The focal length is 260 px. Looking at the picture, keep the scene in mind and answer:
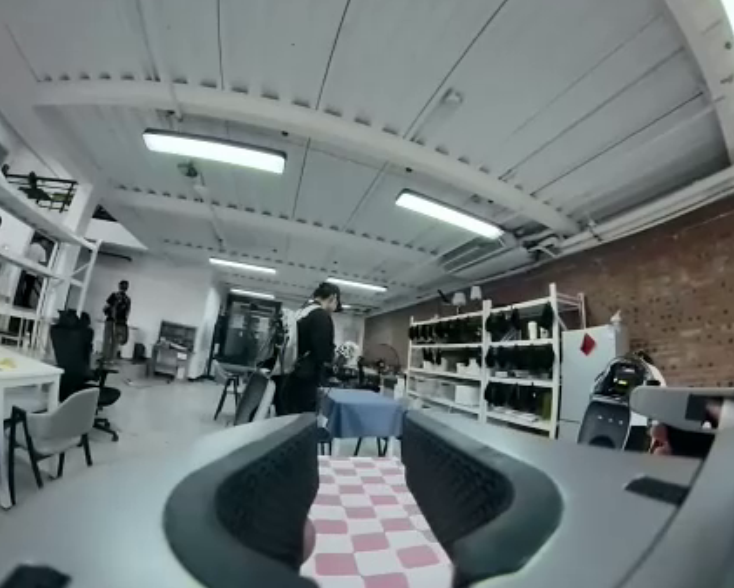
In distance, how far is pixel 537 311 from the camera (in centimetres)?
270.9

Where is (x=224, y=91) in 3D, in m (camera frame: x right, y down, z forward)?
(-1.034, -1.466, 1.461)

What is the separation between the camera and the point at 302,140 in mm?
2017

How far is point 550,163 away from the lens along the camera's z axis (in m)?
1.908

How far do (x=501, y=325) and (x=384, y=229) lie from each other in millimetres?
1959

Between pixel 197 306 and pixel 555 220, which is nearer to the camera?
pixel 555 220

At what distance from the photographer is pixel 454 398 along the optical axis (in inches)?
141.44

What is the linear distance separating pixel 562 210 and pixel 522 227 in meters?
0.562

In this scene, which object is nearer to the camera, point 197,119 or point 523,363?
point 197,119

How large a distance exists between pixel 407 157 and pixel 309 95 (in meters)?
0.873

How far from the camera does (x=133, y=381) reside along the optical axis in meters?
3.690

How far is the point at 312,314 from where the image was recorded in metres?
1.669

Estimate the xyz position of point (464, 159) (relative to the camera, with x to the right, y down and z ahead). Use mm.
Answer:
(864, -1177, 2078)

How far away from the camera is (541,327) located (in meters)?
2.399

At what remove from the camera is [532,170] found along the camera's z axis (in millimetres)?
2045

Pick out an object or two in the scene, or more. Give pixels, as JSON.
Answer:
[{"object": "tablecloth", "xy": [370, 559]}]

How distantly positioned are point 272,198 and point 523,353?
338.1 centimetres

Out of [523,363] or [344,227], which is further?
[344,227]
